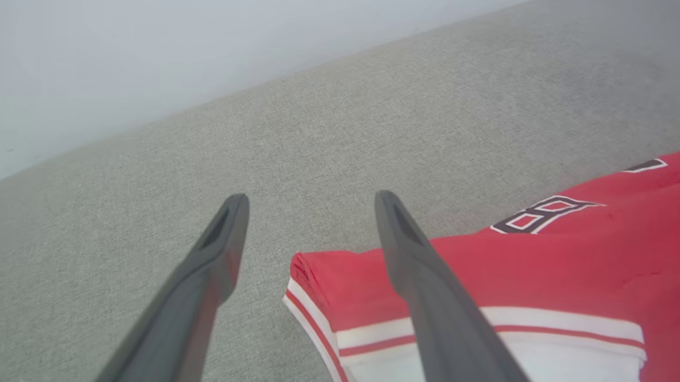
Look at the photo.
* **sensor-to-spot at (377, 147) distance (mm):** 303
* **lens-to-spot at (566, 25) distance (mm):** 420
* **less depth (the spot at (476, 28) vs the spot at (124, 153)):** spot at (124, 153)
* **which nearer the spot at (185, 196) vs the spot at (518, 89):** spot at (185, 196)
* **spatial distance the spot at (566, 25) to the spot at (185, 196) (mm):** 516
